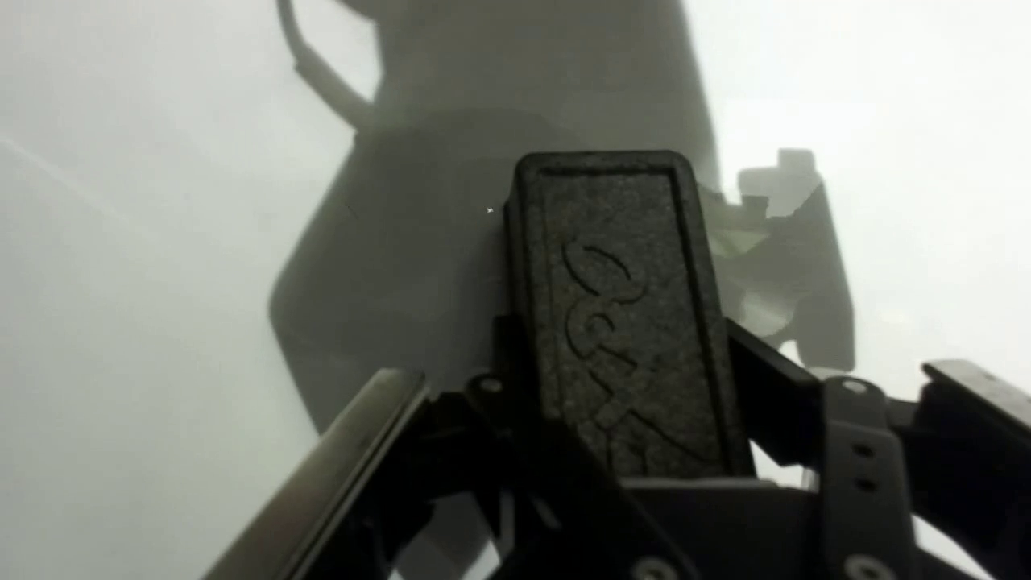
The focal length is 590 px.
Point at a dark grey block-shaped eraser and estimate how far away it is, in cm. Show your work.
Location: (614, 279)
Endpoints: (529, 336), (718, 298)
Size in pixels = sqrt((718 - 529)^2 + (336 - 298)^2) = 193 px
Real size: about 4.6 cm
Depth = focal length * real size / size in pixels = 590 * 4.6 / 193 = 14.1 cm
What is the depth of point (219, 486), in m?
0.17
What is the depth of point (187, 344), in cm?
18.4
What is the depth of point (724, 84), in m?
0.20
